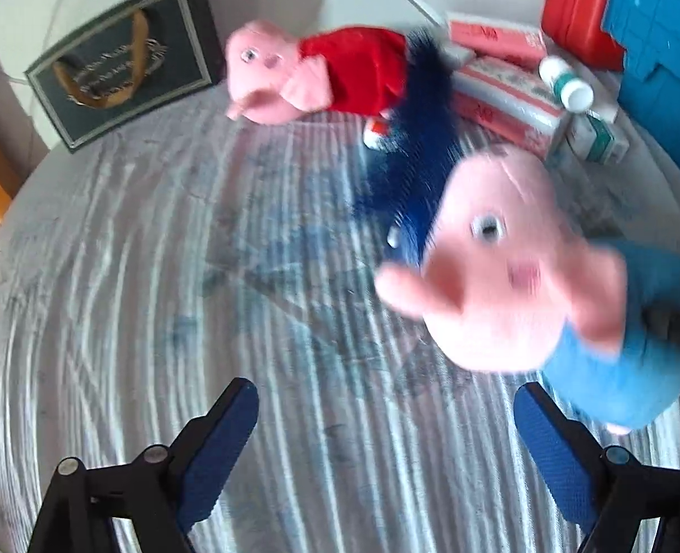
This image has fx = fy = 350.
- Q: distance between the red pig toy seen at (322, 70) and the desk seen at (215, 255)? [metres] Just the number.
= 0.178
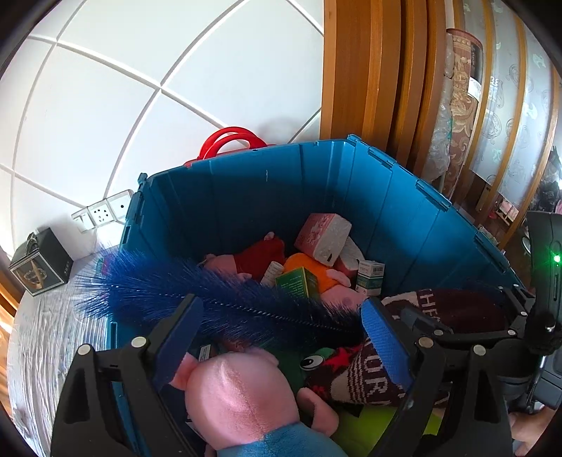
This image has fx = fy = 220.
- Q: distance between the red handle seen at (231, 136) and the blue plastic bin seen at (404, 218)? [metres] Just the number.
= 0.389
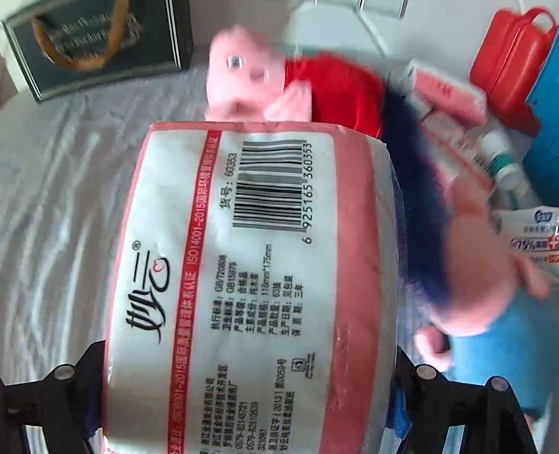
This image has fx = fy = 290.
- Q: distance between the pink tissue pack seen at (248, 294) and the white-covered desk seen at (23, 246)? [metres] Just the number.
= 0.273
